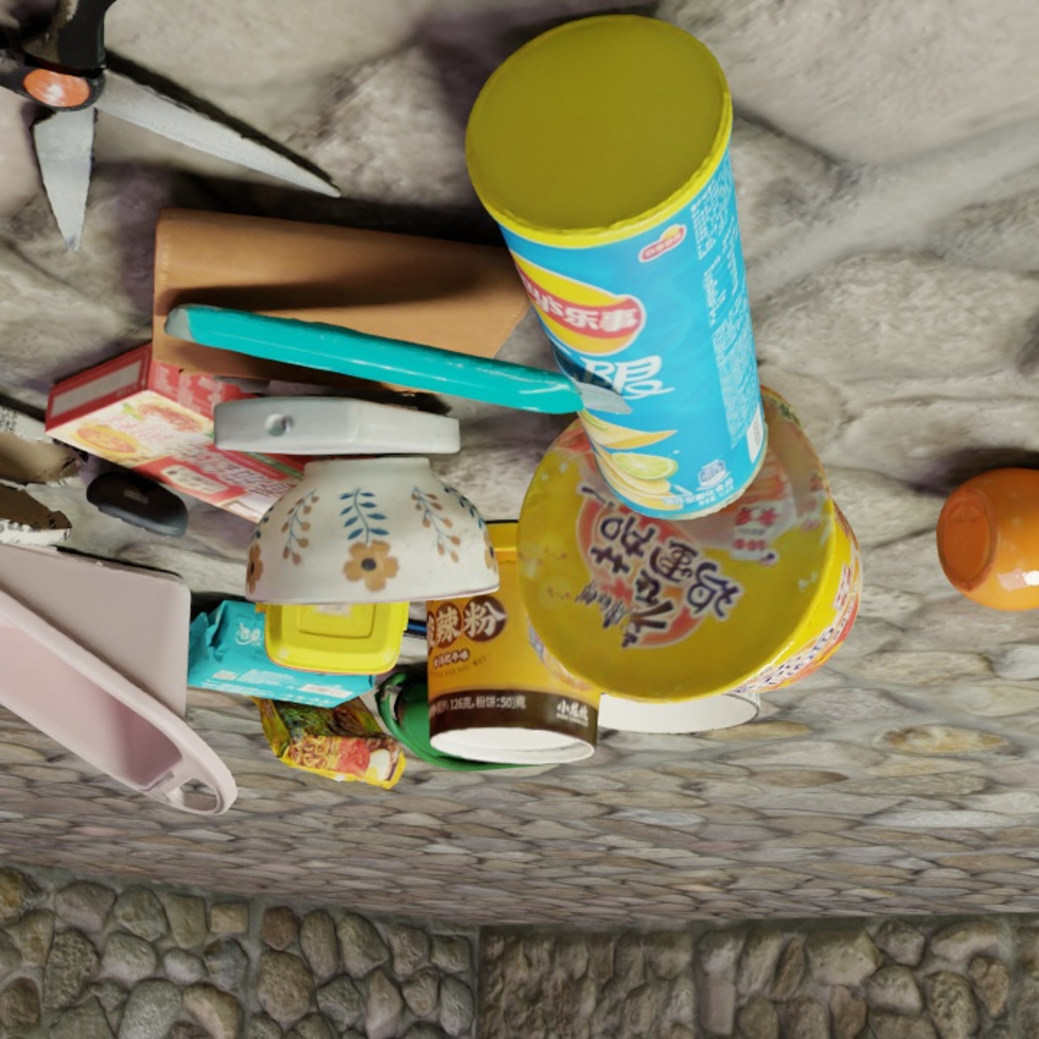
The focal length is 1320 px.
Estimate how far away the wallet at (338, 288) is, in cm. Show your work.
Opposite edges: (154, 269), (528, 312)
Physical span across the view ≈ 14.0 cm
Apparent span = √((528 − 154)² + (312 − 269)²) = 376 px
Distance from the camera = focal length × physical span / apparent span = 1320 × 14.0 / 376 = 49.1 cm
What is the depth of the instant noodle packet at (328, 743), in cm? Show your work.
Opposite edges: (261, 723), (402, 749)
Physical span across the view ≈ 10.8 cm
Apparent span = √((402 − 261)² + (749 − 723)²) = 143 px
Distance from the camera = focal length × physical span / apparent span = 1320 × 10.8 / 143 = 99.7 cm
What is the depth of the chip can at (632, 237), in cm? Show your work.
Opposite edges: (594, 15), (648, 516)
Physical span across the view ≈ 16.9 cm
Apparent span = √((648 − 594)² + (516 − 15)²) = 504 px
Distance from the camera = focal length × physical span / apparent span = 1320 × 16.9 / 504 = 44.3 cm
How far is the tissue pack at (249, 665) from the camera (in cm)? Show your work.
Opposite edges: (189, 650), (373, 677)
Physical span across the view ≈ 12.9 cm
Apparent span = √((373 − 189)² + (677 − 650)²) = 186 px
Distance from the camera = focal length × physical span / apparent span = 1320 × 12.9 / 186 = 91.5 cm
